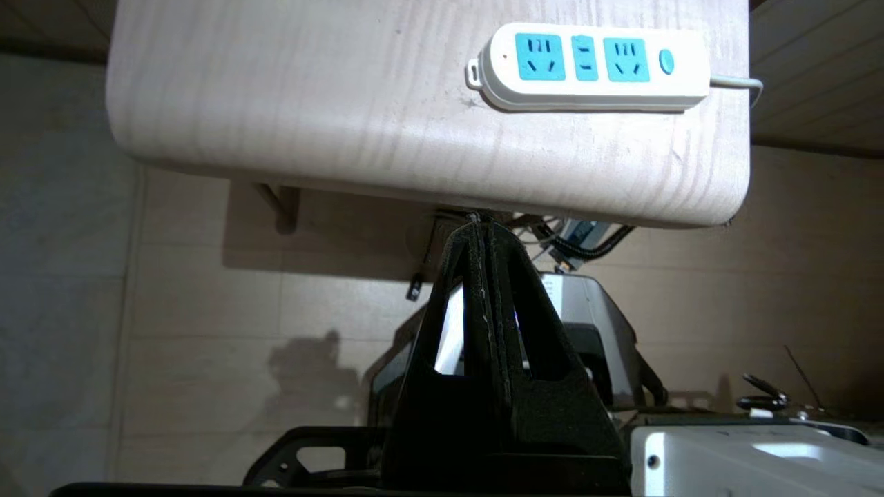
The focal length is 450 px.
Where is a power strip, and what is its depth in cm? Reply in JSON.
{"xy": [548, 66], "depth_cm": 30.1}
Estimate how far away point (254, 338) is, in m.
1.054
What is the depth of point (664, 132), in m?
0.346
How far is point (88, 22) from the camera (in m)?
0.836
